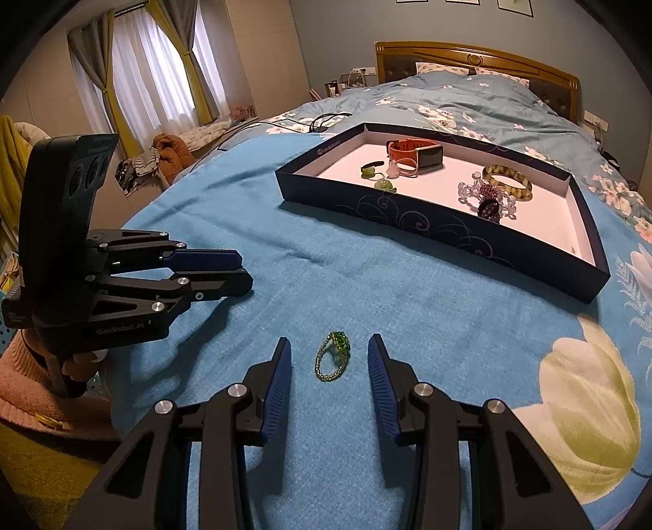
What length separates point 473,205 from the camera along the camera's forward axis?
0.192 m

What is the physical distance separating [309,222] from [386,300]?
0.334 feet

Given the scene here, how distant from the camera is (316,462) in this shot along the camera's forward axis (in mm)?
94

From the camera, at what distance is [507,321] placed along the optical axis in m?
0.120

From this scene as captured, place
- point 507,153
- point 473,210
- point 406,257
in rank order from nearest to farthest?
point 406,257
point 473,210
point 507,153

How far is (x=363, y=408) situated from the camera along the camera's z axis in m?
0.108

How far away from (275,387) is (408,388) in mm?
49

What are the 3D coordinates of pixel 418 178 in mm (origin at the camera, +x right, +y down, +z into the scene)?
(94, -108, 233)

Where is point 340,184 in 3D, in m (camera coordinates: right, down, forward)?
(0.010, -0.078, 0.188)

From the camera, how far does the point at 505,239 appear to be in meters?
0.130

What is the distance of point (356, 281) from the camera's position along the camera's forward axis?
16.0cm

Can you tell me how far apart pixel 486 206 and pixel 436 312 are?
110 mm

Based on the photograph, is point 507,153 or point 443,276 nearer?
point 443,276

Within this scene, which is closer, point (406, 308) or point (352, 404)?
point (352, 404)

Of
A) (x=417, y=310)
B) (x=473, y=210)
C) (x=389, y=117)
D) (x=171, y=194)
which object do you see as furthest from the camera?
(x=389, y=117)

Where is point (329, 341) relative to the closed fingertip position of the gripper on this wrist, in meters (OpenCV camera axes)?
(0.000, -0.004, 0.006)

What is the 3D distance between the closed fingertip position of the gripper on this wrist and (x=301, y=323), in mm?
27

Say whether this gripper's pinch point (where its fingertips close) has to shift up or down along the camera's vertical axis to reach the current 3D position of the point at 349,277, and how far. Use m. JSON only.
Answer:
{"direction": "up", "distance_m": 0.040}

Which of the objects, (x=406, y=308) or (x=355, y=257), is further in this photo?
(x=355, y=257)

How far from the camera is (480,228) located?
13.9 cm

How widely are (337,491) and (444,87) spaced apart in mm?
1647

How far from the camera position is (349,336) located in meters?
0.135

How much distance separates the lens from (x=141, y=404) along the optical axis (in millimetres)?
119

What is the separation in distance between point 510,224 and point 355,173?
0.172 metres

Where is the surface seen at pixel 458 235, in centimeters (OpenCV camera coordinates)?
(9.1, -3.3, 15.5)

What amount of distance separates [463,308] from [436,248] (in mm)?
53

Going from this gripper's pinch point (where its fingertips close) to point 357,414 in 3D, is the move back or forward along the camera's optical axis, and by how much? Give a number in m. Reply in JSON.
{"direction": "back", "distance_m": 0.022}
